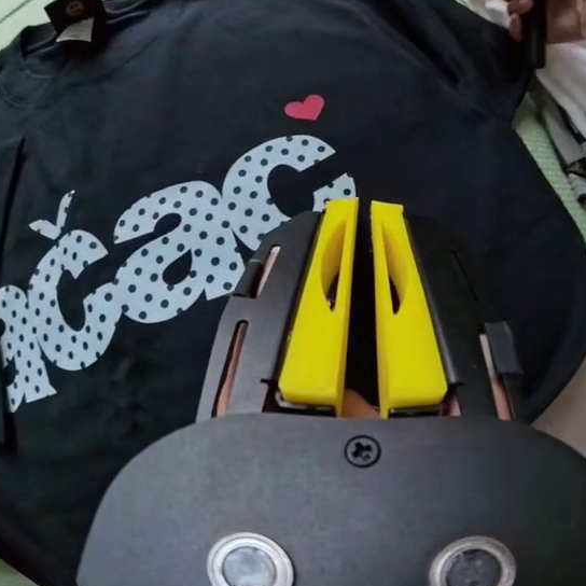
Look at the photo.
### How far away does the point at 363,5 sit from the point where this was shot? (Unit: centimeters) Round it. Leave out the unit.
22

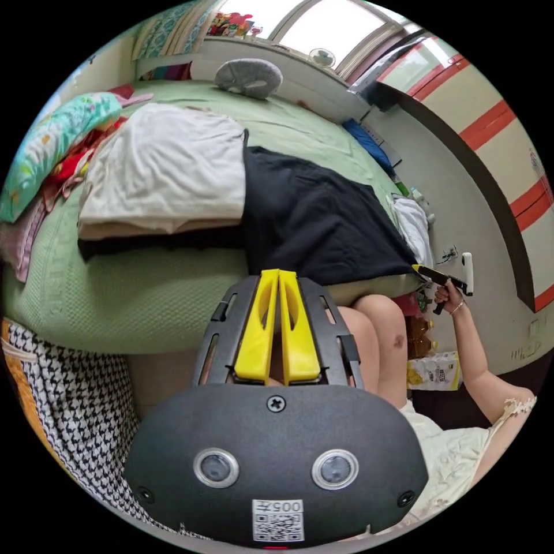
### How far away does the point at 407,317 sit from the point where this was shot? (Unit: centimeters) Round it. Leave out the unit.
119

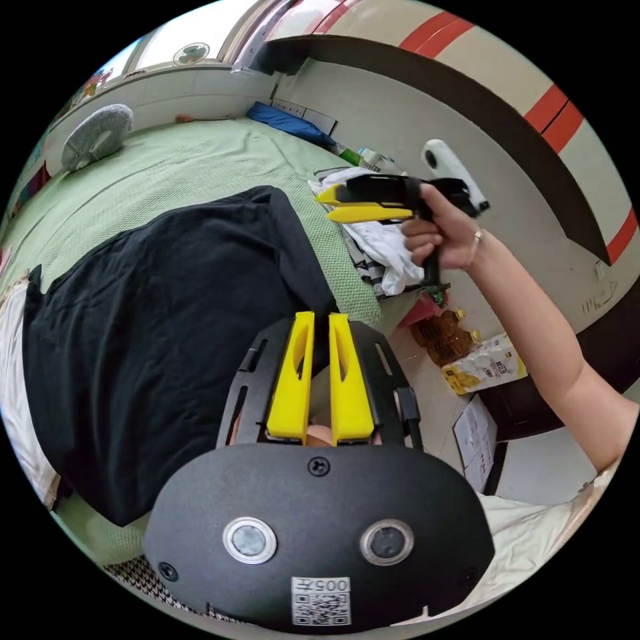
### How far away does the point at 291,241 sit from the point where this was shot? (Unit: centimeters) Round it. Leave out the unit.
35

